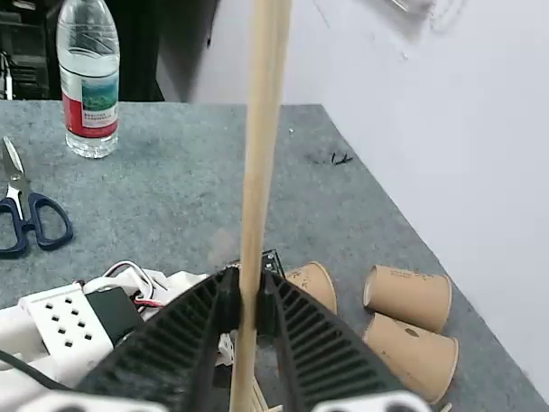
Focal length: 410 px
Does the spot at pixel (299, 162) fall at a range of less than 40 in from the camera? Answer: Yep
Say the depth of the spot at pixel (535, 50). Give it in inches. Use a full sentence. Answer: The spot at pixel (535, 50) is at a depth of 19.0 in.
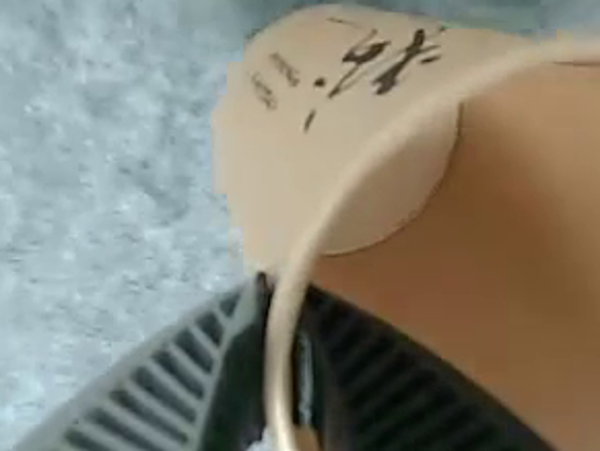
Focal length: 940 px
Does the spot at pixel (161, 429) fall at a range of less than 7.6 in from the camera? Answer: Yep
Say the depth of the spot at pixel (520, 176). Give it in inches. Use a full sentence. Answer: The spot at pixel (520, 176) is at a depth of 7.9 in.
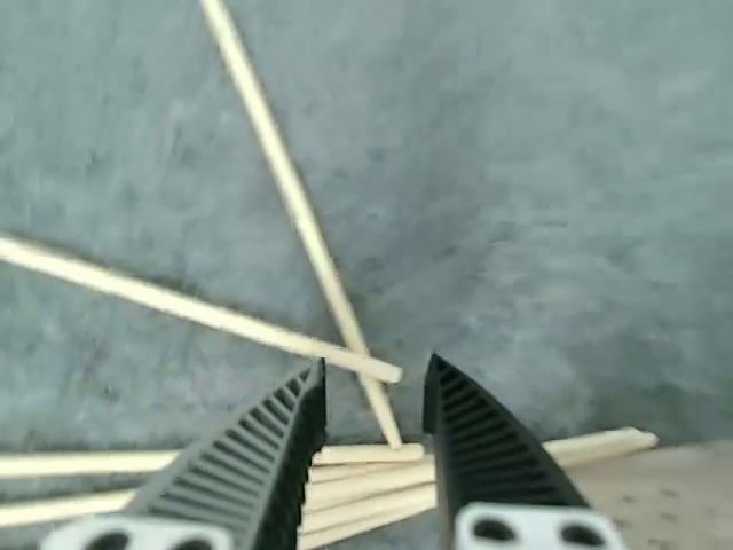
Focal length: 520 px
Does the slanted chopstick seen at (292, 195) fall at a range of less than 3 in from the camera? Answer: Nope
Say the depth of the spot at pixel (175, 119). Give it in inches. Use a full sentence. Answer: The spot at pixel (175, 119) is at a depth of 5.8 in.
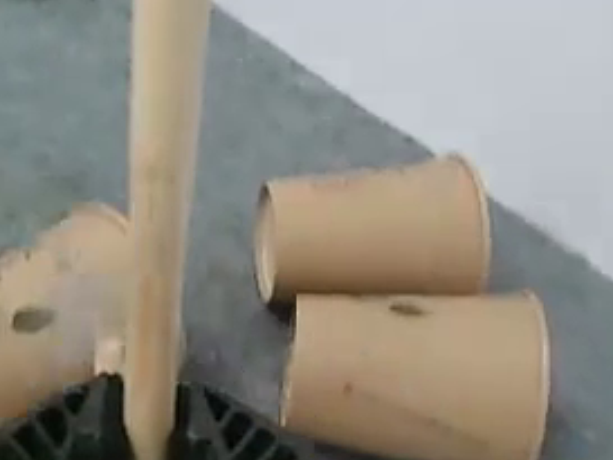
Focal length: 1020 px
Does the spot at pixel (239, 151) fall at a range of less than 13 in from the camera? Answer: Nope
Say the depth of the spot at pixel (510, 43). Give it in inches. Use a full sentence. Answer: The spot at pixel (510, 43) is at a depth of 22.9 in.
